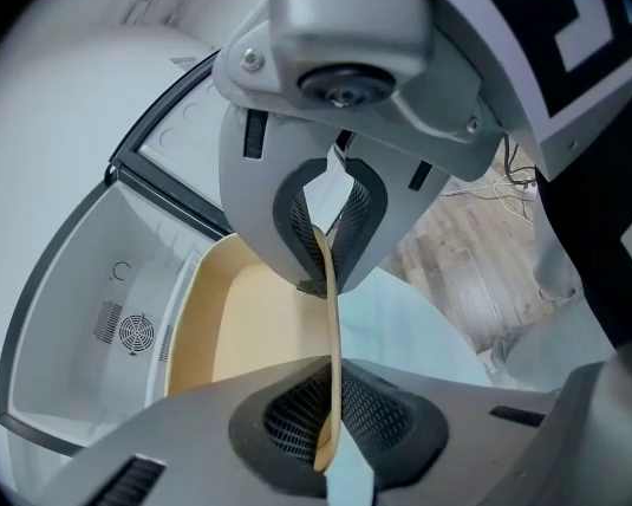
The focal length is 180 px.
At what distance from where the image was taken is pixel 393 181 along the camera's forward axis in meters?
0.085

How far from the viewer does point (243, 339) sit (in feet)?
0.464

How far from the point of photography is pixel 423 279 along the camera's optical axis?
3.129ft

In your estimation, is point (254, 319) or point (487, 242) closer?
point (254, 319)

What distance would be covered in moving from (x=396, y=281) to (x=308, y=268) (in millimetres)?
251

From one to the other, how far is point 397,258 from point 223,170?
123.9 cm

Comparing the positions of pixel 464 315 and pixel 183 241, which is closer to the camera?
pixel 183 241

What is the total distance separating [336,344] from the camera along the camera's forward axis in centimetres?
8.1

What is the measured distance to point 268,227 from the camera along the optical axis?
0.097 metres

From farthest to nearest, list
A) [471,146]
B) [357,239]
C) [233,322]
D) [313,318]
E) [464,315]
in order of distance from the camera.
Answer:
[464,315], [233,322], [313,318], [357,239], [471,146]

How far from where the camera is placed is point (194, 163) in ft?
0.862

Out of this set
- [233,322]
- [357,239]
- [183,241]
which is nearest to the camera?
[357,239]

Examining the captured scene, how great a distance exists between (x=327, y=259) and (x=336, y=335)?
0.052 m

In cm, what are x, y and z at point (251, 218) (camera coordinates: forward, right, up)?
(9.2, -3.4, 1.8)

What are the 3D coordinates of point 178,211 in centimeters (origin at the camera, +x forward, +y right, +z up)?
(28.5, -24.9, 7.9)

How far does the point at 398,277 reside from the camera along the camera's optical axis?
3.540 ft

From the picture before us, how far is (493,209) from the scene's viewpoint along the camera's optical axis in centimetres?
81.3

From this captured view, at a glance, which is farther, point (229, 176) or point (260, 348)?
point (260, 348)

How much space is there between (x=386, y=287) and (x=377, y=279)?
0.028m

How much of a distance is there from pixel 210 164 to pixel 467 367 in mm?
510

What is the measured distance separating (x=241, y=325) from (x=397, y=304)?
248mm

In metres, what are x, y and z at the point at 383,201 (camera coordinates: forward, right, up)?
(0.093, 0.037, 0.029)

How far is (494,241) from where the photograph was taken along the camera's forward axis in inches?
29.20
